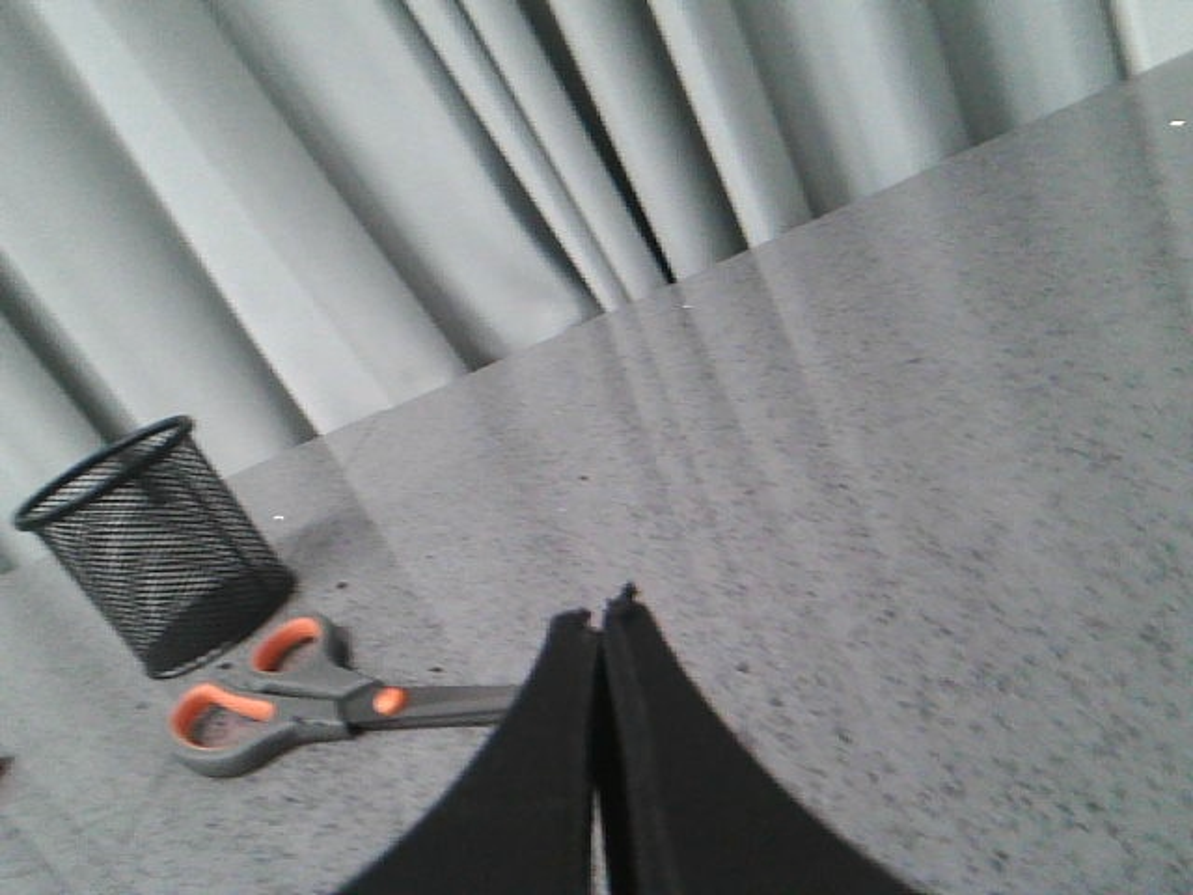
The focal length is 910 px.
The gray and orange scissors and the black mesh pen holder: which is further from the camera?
black mesh pen holder
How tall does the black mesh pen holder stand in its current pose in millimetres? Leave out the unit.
95
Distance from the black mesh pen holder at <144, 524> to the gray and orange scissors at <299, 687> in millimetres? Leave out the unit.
123
